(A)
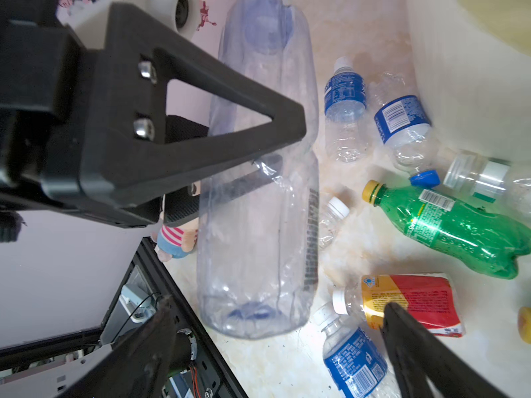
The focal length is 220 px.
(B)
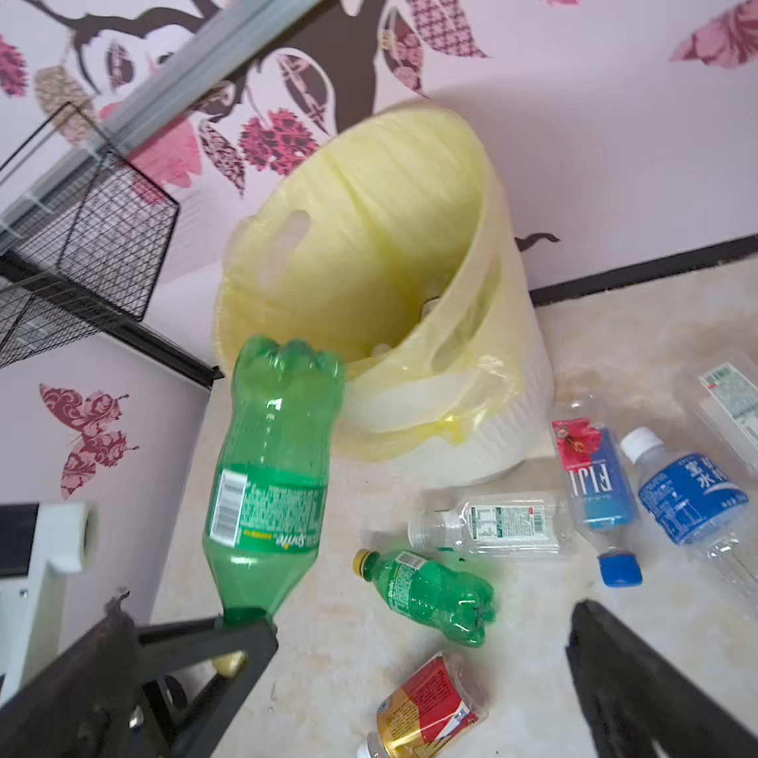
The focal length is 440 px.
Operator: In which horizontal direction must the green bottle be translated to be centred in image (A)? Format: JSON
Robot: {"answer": "left"}
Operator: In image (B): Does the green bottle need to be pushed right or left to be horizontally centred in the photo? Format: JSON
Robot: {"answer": "right"}
